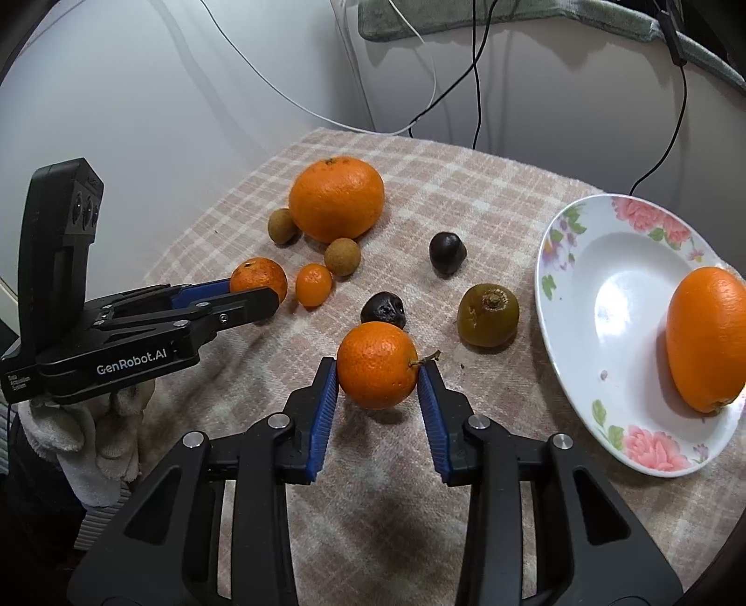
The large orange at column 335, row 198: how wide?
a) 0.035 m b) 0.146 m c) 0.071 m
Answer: c) 0.071 m
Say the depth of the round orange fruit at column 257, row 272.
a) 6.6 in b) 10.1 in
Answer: a) 6.6 in
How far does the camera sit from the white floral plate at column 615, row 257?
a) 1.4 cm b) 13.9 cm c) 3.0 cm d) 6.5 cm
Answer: b) 13.9 cm
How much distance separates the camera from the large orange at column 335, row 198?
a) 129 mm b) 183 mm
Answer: b) 183 mm
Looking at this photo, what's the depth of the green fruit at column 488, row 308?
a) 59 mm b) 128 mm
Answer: b) 128 mm
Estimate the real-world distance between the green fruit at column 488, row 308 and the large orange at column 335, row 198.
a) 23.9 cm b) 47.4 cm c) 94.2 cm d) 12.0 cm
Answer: d) 12.0 cm
